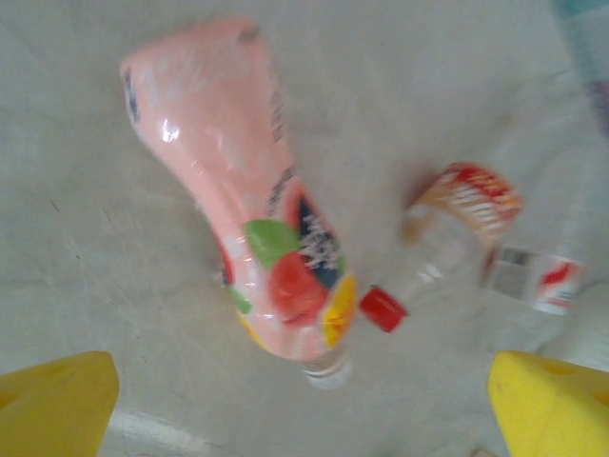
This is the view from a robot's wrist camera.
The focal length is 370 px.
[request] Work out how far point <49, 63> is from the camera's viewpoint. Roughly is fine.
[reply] 17 centimeters
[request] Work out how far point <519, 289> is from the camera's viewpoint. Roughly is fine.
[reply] 32 centimeters
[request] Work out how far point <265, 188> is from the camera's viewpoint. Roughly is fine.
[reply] 16 centimeters
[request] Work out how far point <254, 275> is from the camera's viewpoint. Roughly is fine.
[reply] 17 centimeters
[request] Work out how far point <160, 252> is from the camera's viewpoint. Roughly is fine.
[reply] 21 centimeters
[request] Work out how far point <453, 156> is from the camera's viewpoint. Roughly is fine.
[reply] 31 centimeters
